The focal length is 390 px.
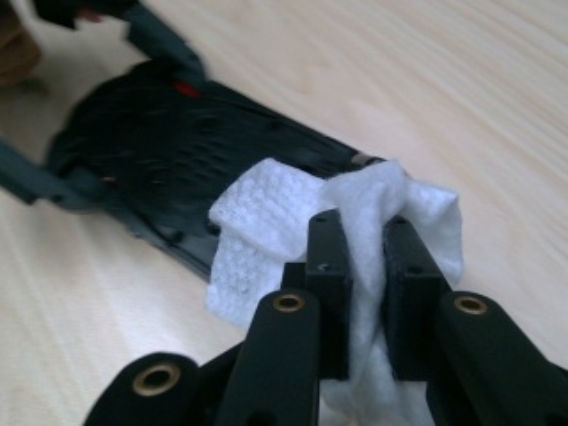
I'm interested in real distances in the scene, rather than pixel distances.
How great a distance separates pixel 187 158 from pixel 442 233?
96mm

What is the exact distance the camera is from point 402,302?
0.069 m

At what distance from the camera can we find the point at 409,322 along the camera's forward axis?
7.0 cm

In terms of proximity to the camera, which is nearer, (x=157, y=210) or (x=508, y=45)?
(x=157, y=210)

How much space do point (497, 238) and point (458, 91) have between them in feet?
0.277

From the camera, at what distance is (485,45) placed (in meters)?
0.205

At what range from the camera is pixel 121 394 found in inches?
2.09

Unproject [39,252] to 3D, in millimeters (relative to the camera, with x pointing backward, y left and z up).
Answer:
(-173, 103, -17)

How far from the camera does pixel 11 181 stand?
14.5 cm

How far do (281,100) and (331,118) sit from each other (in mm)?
29

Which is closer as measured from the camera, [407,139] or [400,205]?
[400,205]

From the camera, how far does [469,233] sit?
5.92 inches

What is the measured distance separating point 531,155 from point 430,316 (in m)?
0.136

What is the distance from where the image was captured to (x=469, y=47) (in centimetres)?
20.6

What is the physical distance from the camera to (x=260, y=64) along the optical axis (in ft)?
0.717

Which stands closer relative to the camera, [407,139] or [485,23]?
[407,139]

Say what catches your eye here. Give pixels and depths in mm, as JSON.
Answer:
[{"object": "white wipe", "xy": [281, 220], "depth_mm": 93}]

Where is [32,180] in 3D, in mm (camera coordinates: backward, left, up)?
(-144, 88, 12)
